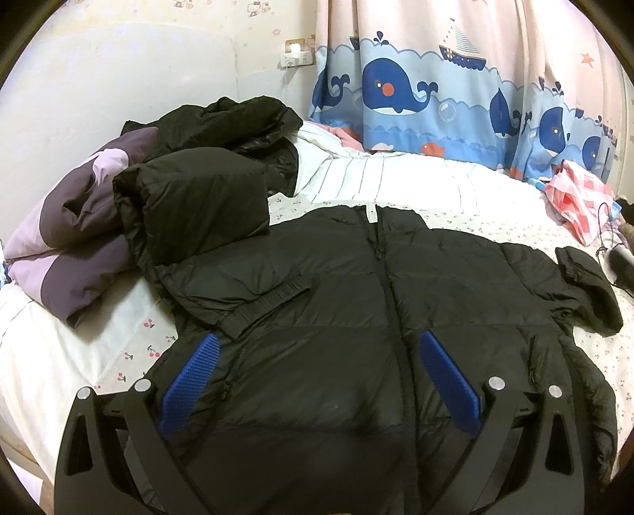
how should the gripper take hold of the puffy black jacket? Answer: pinch a fold of the fabric gently and lift slowly so the zipper doesn't snag.
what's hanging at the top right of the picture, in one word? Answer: curtain
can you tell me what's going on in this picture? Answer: a black puffer jacket is spread out on a bed in front of two gripper fingers with blue pads, with a purple padded item to the left and a whale-patterned curtain behind.
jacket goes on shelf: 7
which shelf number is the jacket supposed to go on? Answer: the jacket should go on shelf 7.
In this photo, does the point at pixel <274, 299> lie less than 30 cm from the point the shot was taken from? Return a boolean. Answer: True
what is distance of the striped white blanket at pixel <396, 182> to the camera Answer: Approximately 61.8 cm.
